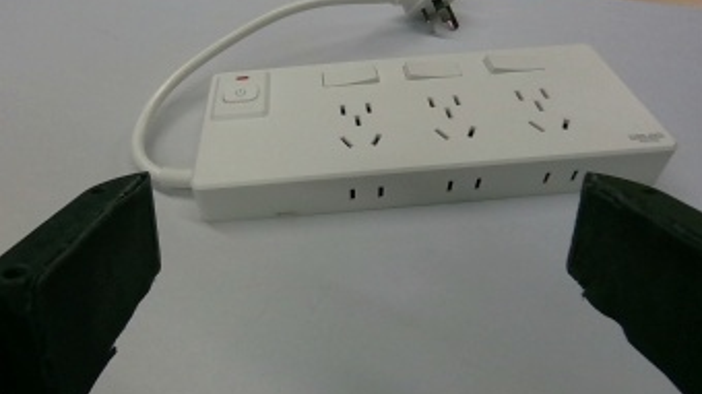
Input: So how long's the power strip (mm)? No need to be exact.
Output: 210 mm
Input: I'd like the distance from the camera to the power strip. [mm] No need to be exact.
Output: 209 mm
